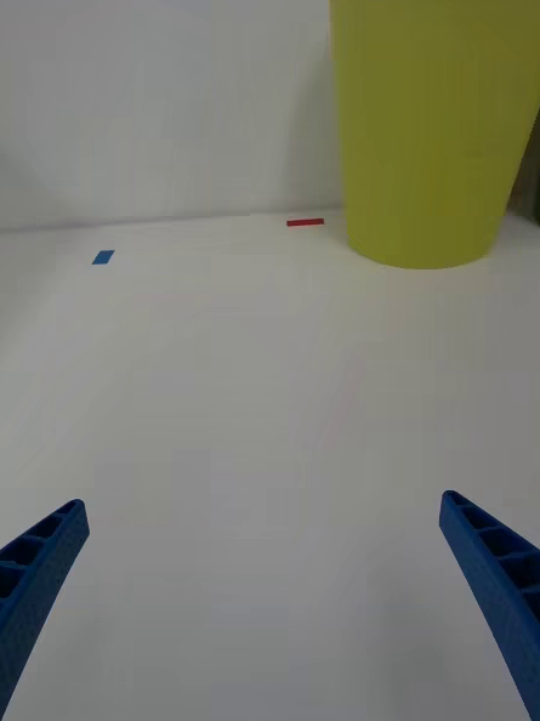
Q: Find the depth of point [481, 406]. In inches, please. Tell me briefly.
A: Around 12 in.
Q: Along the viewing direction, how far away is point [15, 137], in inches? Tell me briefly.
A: 23 in or so.
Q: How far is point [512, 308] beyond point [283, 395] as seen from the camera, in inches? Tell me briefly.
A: Something like 3 in.
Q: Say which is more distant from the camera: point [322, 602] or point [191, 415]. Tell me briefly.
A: The farther one is point [191, 415].
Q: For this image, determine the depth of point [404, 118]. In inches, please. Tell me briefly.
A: Point [404, 118] sits about 15 in away.
